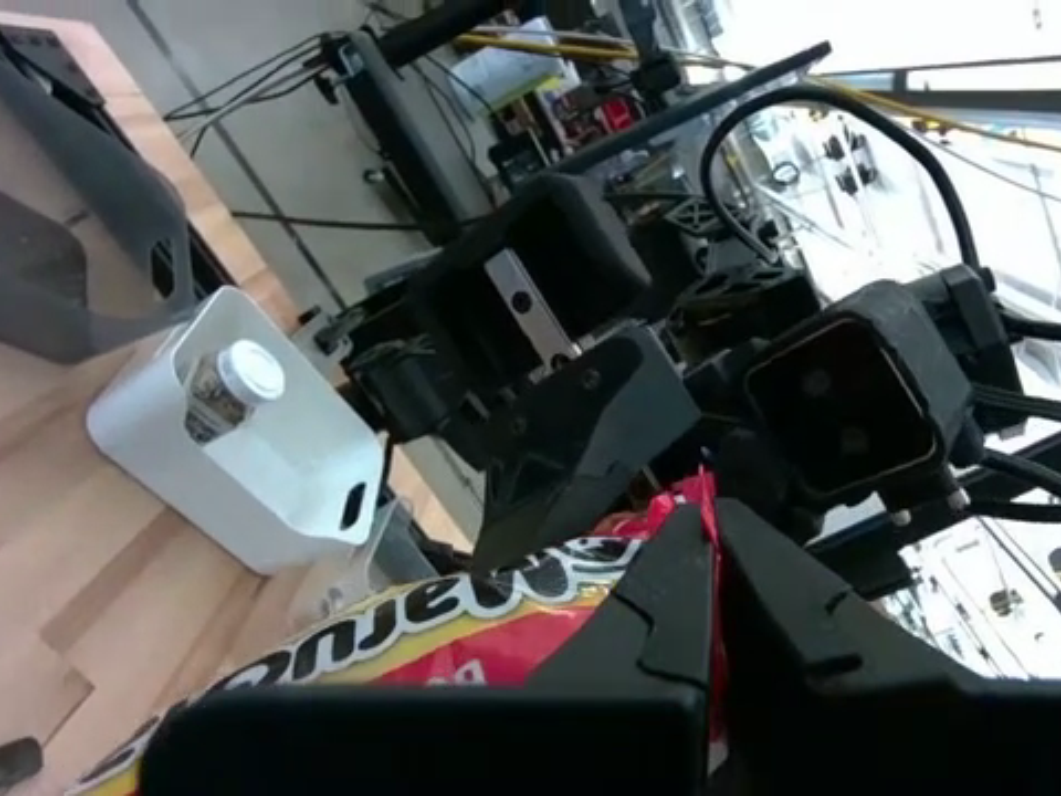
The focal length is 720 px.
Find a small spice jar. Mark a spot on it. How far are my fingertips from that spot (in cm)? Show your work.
Where the fingertips would meet: at (702, 530), depth ≈ 11.0 cm
Small spice jar: at (239, 376), depth ≈ 45.3 cm
Ahead = object depth − fingertip depth = 45.3 − 11.0 = 34.3 cm
Right of the fingertips ≈ -26.3 cm
Down from the fingertips ≈ -3.7 cm
Total distance = √(ahead² + right² + down²) = √(34.3² + (-26.3)² + (-3.7)²) = 43.4 cm
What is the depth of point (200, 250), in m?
0.63
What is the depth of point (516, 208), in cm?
19.1
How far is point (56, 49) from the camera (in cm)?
56.3
